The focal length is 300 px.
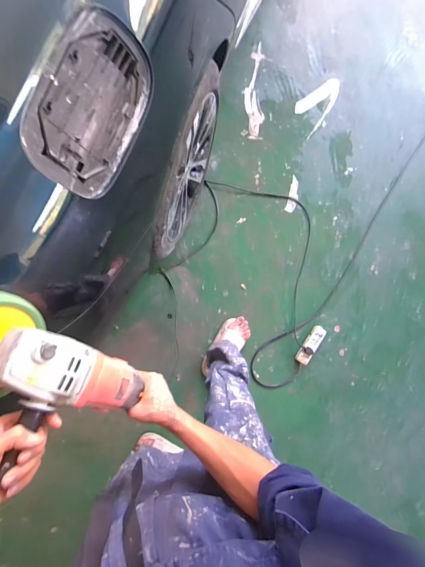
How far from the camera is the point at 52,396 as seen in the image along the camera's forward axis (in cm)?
38.9

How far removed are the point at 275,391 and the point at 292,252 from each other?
602mm

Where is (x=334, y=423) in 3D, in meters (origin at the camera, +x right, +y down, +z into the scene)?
(0.512, 0.588, 1.248)

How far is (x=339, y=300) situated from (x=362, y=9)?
1.38 m

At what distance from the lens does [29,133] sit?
411 mm

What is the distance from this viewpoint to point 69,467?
1.23 metres

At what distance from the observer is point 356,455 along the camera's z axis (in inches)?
48.90

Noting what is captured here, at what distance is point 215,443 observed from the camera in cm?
48.3

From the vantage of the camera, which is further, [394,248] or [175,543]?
[394,248]

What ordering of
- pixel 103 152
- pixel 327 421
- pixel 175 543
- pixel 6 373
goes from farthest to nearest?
pixel 327 421, pixel 103 152, pixel 175 543, pixel 6 373

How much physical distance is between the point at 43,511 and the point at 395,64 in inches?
96.54

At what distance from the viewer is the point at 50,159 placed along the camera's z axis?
0.44 metres

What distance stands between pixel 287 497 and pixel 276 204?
1.20 metres

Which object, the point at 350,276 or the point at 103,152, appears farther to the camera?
the point at 350,276

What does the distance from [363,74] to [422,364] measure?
1.29m

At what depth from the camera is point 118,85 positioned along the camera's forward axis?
48.9 centimetres

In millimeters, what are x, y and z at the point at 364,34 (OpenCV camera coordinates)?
(717, -1171, 1487)

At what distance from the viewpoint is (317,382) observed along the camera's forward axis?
1.27m

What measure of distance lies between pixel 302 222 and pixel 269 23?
3.109 feet

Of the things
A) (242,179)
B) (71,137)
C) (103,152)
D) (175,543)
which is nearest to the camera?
(175,543)

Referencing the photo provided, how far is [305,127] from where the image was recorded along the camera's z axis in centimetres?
138.9

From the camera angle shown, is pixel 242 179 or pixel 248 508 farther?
pixel 242 179

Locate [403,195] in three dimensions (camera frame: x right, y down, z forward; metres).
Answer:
(0.840, -0.383, 1.363)
